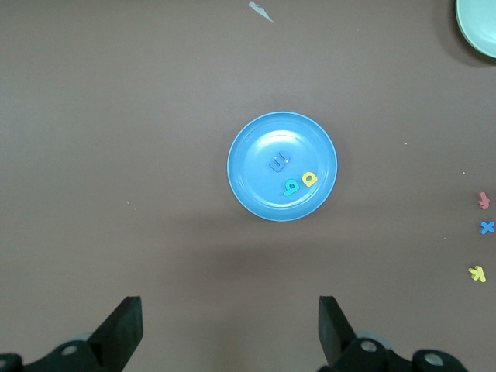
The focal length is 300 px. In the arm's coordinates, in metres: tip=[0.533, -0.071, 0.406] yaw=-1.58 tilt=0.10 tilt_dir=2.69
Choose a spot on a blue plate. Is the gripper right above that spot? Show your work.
Blue plate: at (281, 159)
Spot straight below the gripper: (253, 184)
Gap right in the picture ≈ 0.053 m
Gap up in the picture ≈ 0.046 m
Picture right, in the arm's axes = (cos(yaw), sin(yaw)) = (cos(-1.58), sin(-1.58)) = (-0.009, -1.000)
Picture up, in the arm's axes = (-sin(yaw), cos(yaw)) = (1.000, -0.009)
Move = gap right × picture right + gap up × picture up = 0.053 × (-0.009, -1.000) + 0.046 × (1.000, -0.009) = (0.046, -0.053) m
New position = tip + move = (0.533, -0.071) + (0.046, -0.053) = (0.579, -0.124) m
Distance to move = √(0.046² + (-0.053)²) = 0.070 m
Lined up (within 0.02 m)? 0.070 ≥ 0.02, so no
